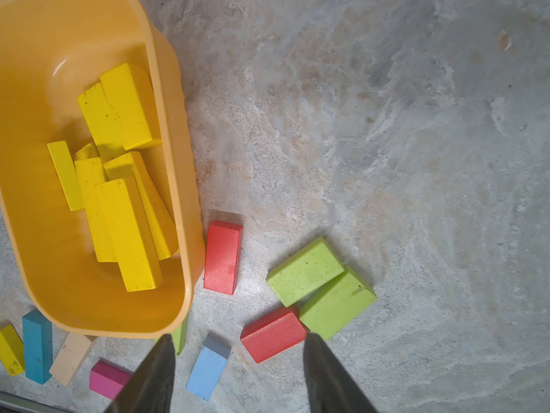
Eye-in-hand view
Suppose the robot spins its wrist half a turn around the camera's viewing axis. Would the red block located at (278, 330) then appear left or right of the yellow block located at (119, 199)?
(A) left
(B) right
(A) left
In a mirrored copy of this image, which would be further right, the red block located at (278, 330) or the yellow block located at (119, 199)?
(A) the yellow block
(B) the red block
(A) the yellow block
